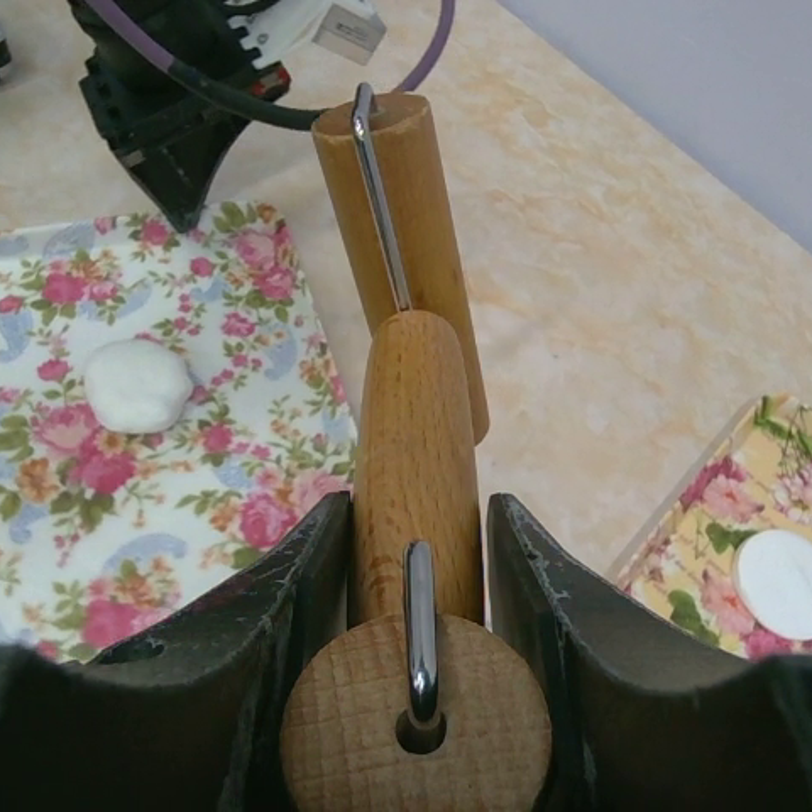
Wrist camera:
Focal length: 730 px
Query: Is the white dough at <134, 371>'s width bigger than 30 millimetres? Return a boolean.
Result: True
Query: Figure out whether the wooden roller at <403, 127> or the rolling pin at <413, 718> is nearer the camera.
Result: rolling pin
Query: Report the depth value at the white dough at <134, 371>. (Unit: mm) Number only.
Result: 387
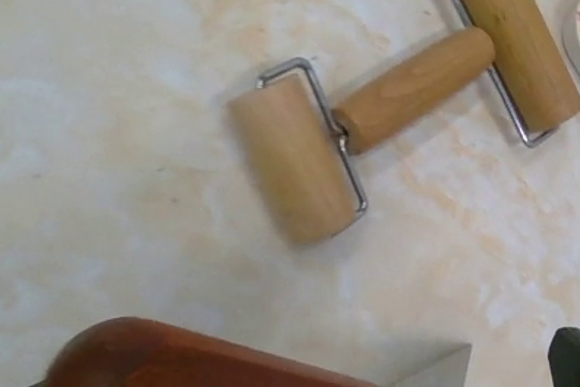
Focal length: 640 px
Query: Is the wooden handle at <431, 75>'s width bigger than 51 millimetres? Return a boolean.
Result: False
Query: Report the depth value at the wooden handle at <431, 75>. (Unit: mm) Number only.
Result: 276
